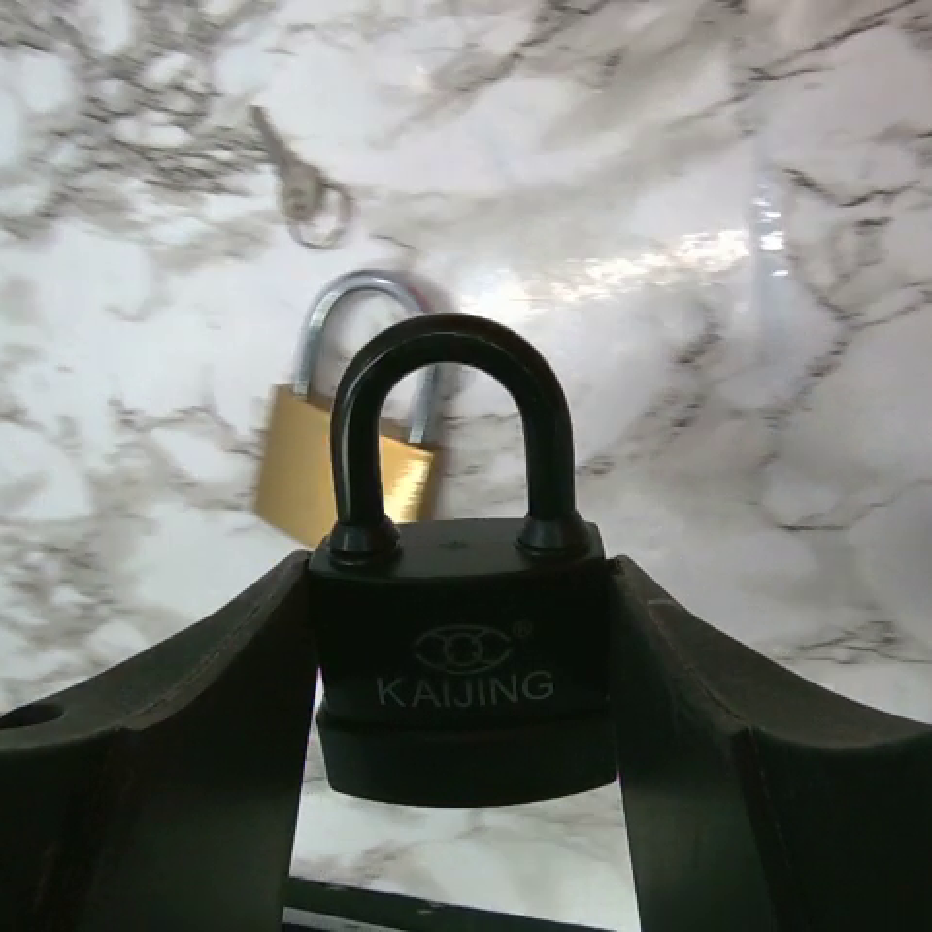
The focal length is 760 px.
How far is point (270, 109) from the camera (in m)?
0.26
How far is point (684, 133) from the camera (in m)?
0.21
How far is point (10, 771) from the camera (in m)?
0.05
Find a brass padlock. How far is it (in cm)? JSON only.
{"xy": [296, 474], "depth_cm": 26.9}
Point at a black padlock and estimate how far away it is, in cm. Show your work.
Location: (461, 630)
Edge pixels: (453, 313), (464, 804)
Apparent size = √((464 - 453)² + (804 - 313)²) = 491 px
Actual size ≈ 8.5 cm
Depth = focal length · actual size / apparent size = 760 · 8.5 / 491 = 13.2 cm
